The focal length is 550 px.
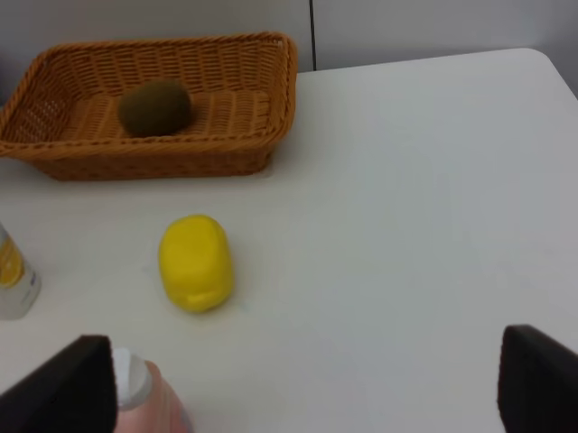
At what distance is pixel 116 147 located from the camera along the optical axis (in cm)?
49.6

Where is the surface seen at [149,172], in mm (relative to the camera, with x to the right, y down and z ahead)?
(-140, -44, 547)

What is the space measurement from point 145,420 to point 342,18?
1.638 feet

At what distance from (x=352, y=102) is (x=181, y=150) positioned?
0.713 feet

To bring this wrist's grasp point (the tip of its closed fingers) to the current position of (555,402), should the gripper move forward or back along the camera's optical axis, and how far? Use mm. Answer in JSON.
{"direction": "back", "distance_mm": 24}

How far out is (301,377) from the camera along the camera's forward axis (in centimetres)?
40.3

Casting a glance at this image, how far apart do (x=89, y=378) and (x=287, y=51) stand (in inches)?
20.38

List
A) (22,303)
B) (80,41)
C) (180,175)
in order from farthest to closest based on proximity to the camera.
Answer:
1. (80,41)
2. (180,175)
3. (22,303)

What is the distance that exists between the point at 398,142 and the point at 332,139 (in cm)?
6.8

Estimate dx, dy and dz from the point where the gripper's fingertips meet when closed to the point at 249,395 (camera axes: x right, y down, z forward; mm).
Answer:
(-32, 98, 277)

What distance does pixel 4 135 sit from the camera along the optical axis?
52.6 centimetres

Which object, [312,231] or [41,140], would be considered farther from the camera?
[41,140]

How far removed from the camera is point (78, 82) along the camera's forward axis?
64.7 centimetres

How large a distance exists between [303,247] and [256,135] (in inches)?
4.36

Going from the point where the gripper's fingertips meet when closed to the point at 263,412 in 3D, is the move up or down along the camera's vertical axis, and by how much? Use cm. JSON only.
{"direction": "down", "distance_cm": 10.7}

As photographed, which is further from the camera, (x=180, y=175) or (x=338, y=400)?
(x=180, y=175)

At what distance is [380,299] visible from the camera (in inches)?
17.35

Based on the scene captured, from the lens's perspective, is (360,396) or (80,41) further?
(80,41)

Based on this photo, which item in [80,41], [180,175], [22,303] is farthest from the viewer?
[80,41]

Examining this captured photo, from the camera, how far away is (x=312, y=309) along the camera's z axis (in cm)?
44.0

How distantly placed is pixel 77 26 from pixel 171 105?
0.171 meters

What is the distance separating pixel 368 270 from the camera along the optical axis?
0.461 meters

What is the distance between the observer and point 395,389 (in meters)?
0.392

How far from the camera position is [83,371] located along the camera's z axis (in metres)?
0.104

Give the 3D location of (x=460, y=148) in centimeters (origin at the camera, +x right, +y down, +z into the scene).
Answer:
(16.8, -6.9, 55.0)

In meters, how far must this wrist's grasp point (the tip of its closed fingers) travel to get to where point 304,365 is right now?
0.300

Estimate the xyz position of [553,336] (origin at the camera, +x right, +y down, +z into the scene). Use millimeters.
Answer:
(193, 88, 409)
